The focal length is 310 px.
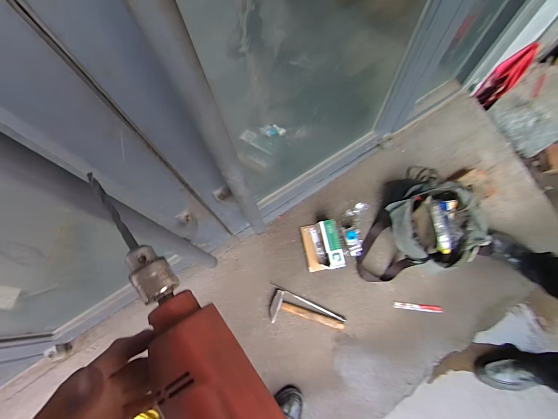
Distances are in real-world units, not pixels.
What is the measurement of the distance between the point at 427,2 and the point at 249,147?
0.67 metres

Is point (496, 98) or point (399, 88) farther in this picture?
point (496, 98)

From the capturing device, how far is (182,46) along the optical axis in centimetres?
26.4

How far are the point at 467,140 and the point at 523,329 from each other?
1.882 feet

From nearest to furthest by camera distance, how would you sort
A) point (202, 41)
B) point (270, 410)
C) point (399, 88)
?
point (270, 410), point (399, 88), point (202, 41)

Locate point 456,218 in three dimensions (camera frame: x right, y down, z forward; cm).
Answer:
(48.3, 2.3, 83.0)

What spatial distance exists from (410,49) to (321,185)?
0.49 meters

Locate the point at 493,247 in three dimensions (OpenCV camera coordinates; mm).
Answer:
(606, 109, 863)

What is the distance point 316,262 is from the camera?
3.212 ft

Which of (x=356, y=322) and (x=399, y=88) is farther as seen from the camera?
(x=356, y=322)

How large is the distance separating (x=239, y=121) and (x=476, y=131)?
869 mm

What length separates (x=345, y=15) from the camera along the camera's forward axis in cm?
105.8

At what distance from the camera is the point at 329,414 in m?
0.90

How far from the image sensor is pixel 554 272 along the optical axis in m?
0.69

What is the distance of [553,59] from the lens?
779 millimetres

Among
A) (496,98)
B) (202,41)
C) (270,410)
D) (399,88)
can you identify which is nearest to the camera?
(270,410)

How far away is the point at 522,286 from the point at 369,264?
0.41m

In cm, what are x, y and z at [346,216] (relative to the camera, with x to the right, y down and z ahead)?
(22.3, 2.2, 100.8)

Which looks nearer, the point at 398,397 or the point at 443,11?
the point at 443,11

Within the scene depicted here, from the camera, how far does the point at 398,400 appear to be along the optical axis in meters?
0.91

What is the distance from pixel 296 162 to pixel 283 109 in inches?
13.09

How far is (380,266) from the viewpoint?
0.97 meters

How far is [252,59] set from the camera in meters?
1.23
